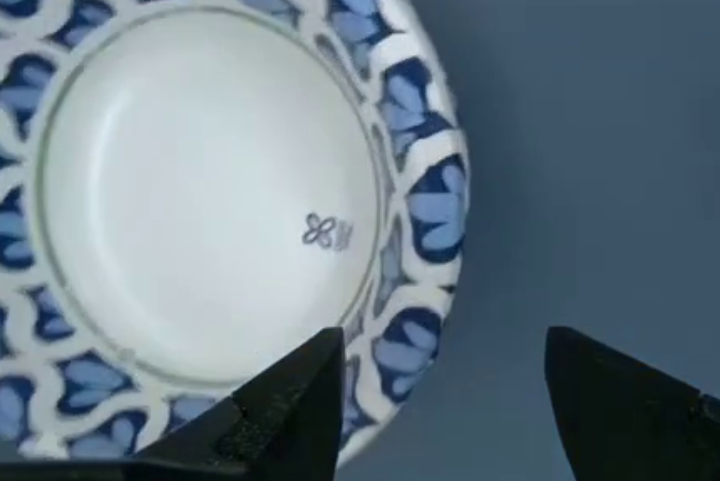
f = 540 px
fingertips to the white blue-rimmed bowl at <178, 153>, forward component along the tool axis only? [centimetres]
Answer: Approx. 8.4 cm.
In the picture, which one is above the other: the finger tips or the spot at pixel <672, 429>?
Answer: The finger tips.
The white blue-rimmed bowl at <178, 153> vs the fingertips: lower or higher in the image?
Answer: Higher.
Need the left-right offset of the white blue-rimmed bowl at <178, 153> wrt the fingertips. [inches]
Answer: 3.3 in left.
